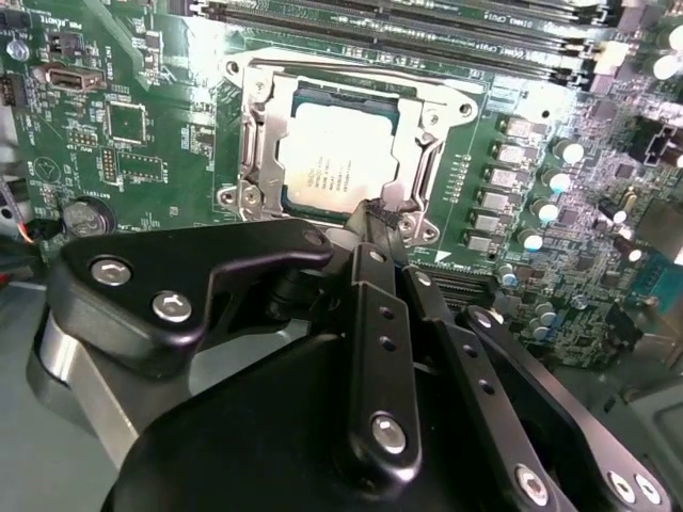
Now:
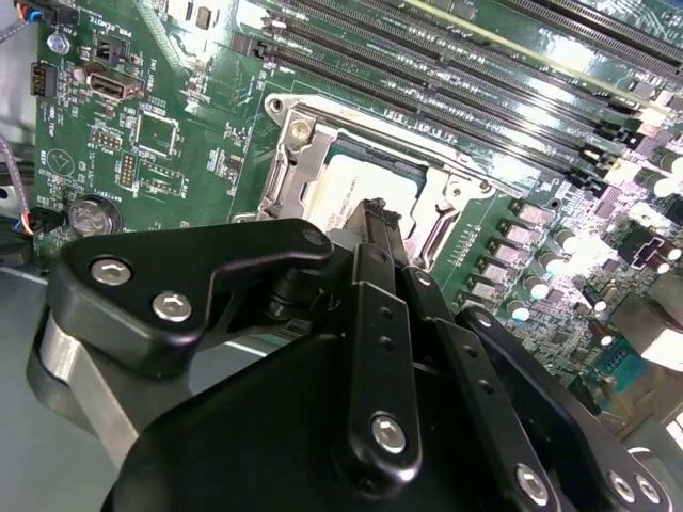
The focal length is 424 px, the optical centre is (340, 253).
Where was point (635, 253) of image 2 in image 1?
[646, 148]
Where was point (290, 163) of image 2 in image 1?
[258, 124]
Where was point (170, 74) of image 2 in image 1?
[126, 58]
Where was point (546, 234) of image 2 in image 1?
[544, 149]
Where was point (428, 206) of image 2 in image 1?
[407, 141]
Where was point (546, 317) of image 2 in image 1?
[564, 242]
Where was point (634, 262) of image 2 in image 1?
[647, 160]
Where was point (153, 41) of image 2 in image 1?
[102, 27]
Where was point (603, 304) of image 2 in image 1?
[623, 214]
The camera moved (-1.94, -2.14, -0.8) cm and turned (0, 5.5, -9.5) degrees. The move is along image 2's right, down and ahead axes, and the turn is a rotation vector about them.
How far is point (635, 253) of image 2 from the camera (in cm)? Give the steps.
Same point in image 1: (646, 148)
Lens distortion: small
Without the rotation = (646, 148) rotated by (0, -5.5, 9.5) degrees = (600, 200)
Disparity in y = 200 − 253 = -53 px
Pixels from centre = 200 − 253 = -53 px
Depth = (focal length × move down − pixels from centre × move ahead) ÷ disparity = (424 × (-2.14) − (-53) × (-0.8)) ÷ (-53) = (-907.36 − 42.4) ÷ (-53) = -949.76 ÷ (-53) = 17.9 cm
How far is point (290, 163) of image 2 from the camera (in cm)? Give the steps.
Same point in image 1: (258, 124)
Lens distortion: small
Without the rotation = (258, 124) rotated by (0, -5.5, 9.5) degrees = (238, 106)
Disparity in y = 106 − 163 = -57 px
Pixels from centre = 106 − 253 = -147 px
Depth = (focal length × move down − pixels from centre × move ahead) ÷ disparity = (424 × (-2.14) − (-147) × (-0.8)) ÷ (-57) = (-907.36 − 117.6) ÷ (-57) = -1024.96 ÷ (-57) = 18.0 cm
